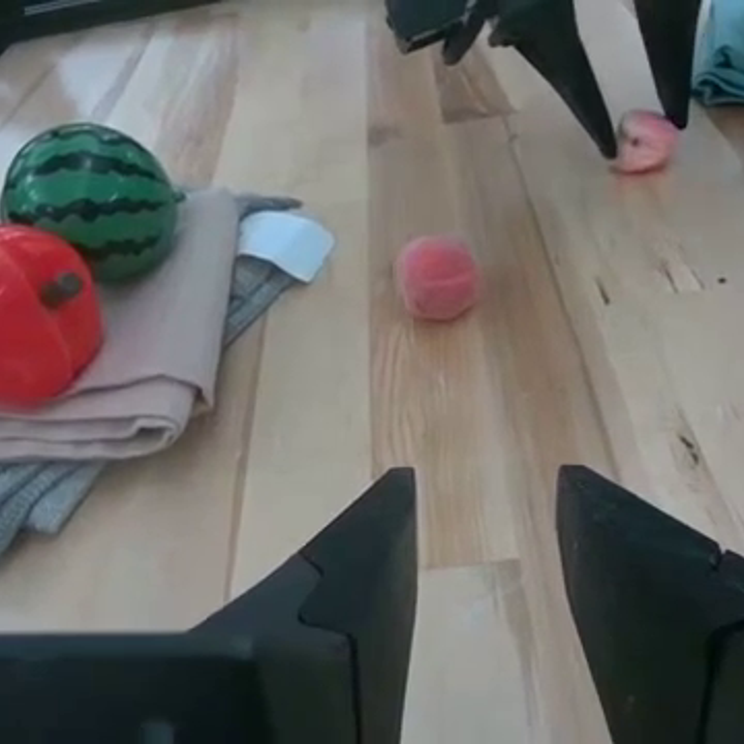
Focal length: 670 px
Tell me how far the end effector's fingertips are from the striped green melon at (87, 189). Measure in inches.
7.9 inches
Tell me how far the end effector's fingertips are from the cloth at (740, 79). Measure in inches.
12.5 inches
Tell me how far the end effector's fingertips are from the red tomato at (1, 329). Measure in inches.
6.8 inches
